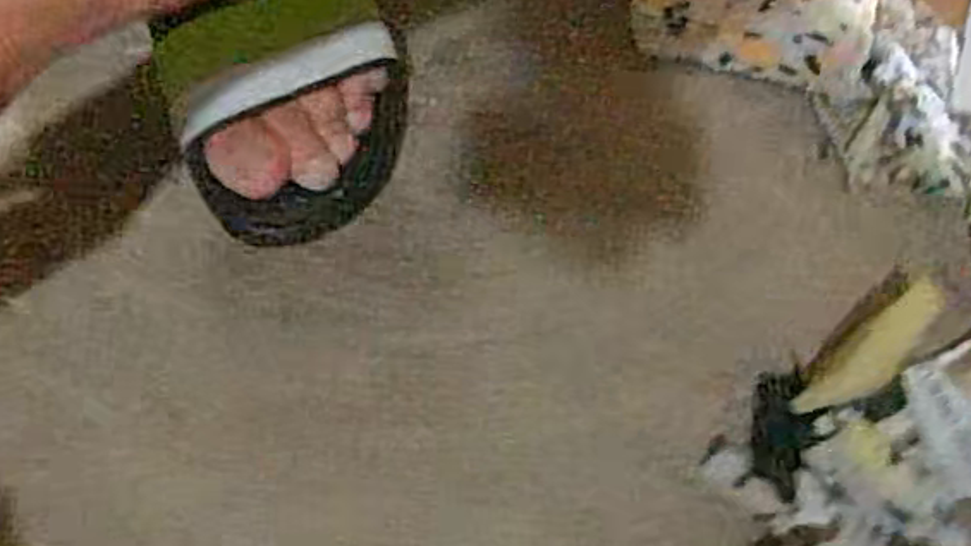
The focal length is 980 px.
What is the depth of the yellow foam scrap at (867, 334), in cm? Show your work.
Edges: (922, 273), (803, 414)
Actual size: about 7.3 cm
Size in pixels = sqrt((922 - 803)^2 + (414 - 273)^2) = 185 px
Distance = focal length * actual size / size in pixels = 980 * 7.3 / 185 = 38.7 cm
